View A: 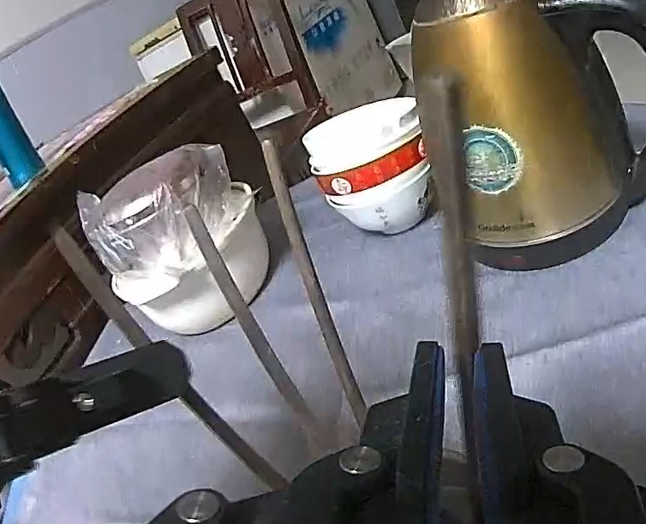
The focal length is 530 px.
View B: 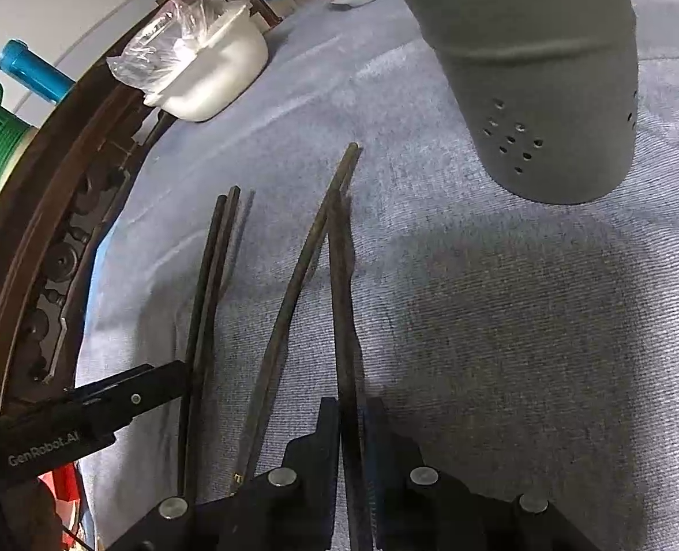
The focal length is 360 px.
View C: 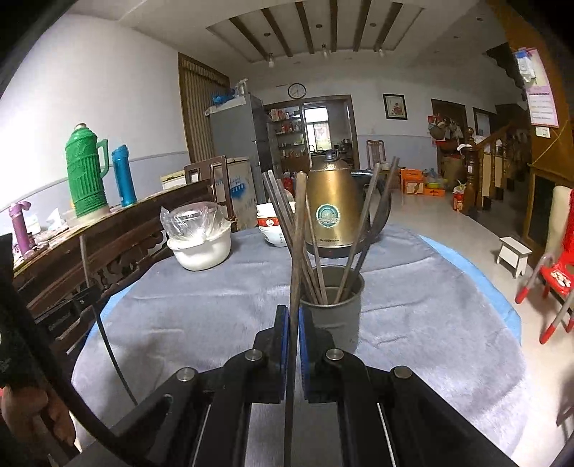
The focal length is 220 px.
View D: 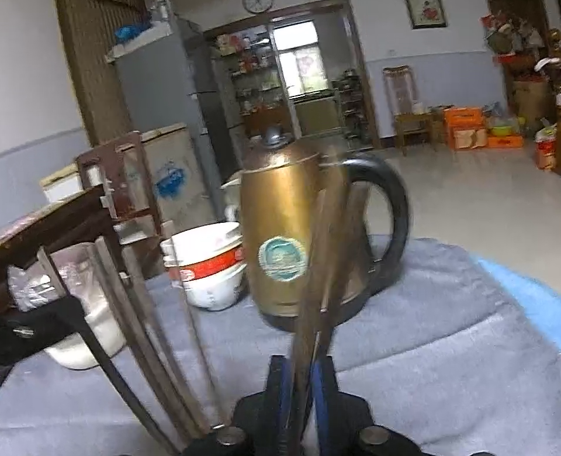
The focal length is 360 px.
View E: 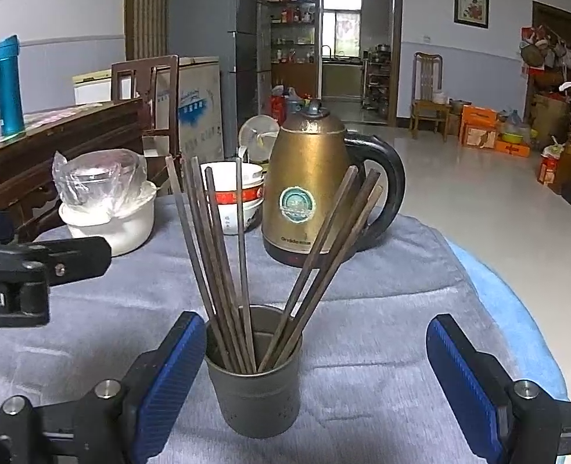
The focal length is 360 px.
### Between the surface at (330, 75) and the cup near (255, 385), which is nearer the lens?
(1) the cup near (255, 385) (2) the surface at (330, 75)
1

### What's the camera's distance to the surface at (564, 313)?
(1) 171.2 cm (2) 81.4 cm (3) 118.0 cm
3

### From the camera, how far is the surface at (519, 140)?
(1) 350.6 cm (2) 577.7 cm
1

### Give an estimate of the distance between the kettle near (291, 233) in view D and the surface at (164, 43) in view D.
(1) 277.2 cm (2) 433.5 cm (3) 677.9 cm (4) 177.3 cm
1

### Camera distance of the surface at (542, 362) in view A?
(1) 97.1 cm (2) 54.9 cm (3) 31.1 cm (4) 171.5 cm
3

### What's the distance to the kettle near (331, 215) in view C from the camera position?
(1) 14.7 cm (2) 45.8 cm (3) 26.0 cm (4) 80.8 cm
2

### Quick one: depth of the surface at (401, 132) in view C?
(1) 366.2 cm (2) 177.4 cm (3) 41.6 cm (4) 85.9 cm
1

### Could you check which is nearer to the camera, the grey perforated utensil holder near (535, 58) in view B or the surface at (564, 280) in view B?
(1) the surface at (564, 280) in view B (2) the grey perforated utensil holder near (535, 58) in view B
2

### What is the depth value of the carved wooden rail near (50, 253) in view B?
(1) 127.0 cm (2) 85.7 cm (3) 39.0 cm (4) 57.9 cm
3

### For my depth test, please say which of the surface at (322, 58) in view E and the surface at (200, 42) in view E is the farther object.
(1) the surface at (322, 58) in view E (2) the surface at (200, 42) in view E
1

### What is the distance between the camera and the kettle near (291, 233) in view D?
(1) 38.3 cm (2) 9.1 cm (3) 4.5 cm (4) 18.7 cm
1

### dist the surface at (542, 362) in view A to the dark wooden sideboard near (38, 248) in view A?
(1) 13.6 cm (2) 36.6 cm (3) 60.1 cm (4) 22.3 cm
3

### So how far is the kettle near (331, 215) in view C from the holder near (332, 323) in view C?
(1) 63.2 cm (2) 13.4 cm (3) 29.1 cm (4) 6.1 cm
3

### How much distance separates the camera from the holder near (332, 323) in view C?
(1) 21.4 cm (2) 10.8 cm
1

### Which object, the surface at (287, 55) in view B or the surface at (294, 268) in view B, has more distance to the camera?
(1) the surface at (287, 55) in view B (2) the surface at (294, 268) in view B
1

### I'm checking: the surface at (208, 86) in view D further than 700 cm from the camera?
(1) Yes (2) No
2

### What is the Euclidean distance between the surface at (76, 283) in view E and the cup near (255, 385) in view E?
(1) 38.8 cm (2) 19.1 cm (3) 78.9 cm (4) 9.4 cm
1

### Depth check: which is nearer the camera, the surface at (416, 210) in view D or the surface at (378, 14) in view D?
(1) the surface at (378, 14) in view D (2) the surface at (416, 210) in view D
2

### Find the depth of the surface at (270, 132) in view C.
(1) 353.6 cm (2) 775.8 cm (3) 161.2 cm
1

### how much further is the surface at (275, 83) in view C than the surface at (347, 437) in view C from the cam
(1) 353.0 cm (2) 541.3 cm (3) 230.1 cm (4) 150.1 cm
1

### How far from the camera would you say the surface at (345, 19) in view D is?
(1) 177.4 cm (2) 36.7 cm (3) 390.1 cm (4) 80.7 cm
3

